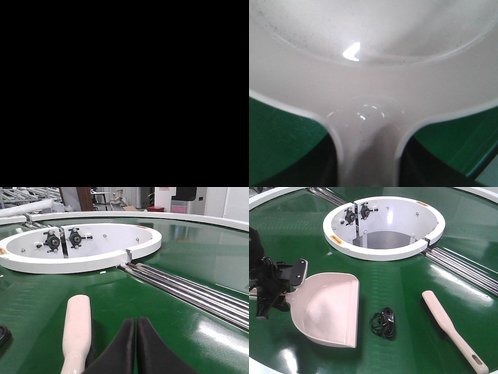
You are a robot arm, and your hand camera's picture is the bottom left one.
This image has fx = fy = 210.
Gripper needs to go left or right to reach the rollers at (189, 292)?
Answer: Right.
Relative to the hand, does the broom at (77, 330) fall on the left or right?
Answer: Left.
In gripper-forward terms, how far away is the rollers at (189, 292) from the tips?
Answer: 34.9 centimeters.
How far should the end effector advance along its axis to be level with the broom at (77, 330)?
Answer: 14.0 centimeters.
